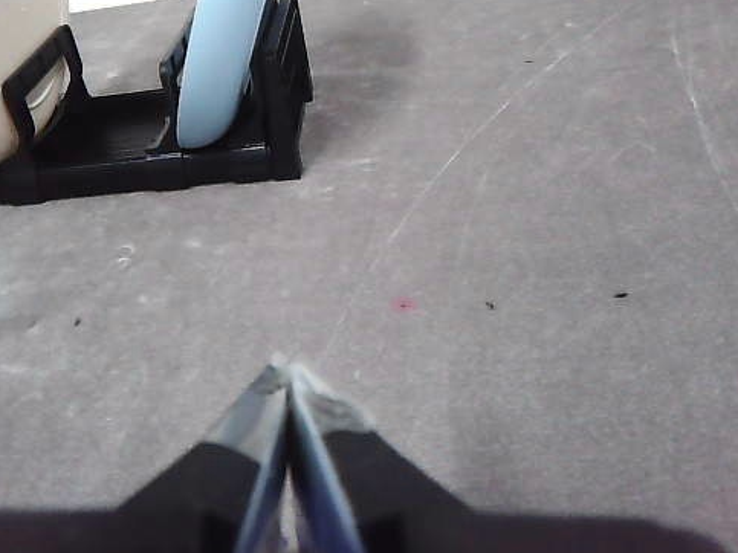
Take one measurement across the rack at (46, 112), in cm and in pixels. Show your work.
True size ≈ 9.8 cm
Edges: (40, 46), (55, 199)
Size in the image = √((55 − 40)² + (199 − 46)²) = 154 px
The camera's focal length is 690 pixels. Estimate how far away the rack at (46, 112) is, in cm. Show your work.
Distance = focal length × true size / size in the image = 690 × 9.8 / 154 = 43.9 cm
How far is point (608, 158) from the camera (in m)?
0.365
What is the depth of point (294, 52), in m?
0.430
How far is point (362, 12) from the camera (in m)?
0.607
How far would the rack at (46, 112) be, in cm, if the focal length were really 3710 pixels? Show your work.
Distance = focal length × true size / size in the image = 3710 × 9.8 / 154 = 236.1 cm
